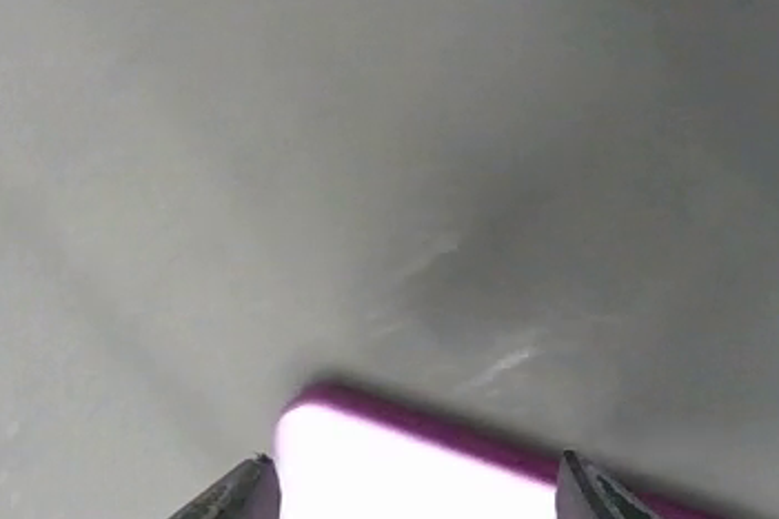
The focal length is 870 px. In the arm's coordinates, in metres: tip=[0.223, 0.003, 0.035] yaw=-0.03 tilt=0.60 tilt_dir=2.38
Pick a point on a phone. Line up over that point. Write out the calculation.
Phone: pixel (418, 517)
Spot straight below the gripper: (475, 412)
Error right in the image: about -0.009 m
Error up in the image: about -0.024 m
Image right, in the arm's axes = (cos(yaw), sin(yaw)) = (cos(-0.03), sin(-0.03)) = (1.000, -0.030)
Image up, in the arm's axes = (-sin(yaw), cos(yaw)) = (0.030, 1.000)
Move = error right * image right + error up * image up = -0.009 * (1.000, -0.030) + (-0.024) * (0.030, 1.000) = (-0.010, -0.024) m
New position = tip + move = (0.223, 0.003) + (-0.010, -0.024) = (0.213, -0.021) m
Distance to move = sqrt((-0.010)^2 + (-0.024)^2) = 0.026 m
Lined up already (within 0.02 m)? 0.026 >= 0.02, so no
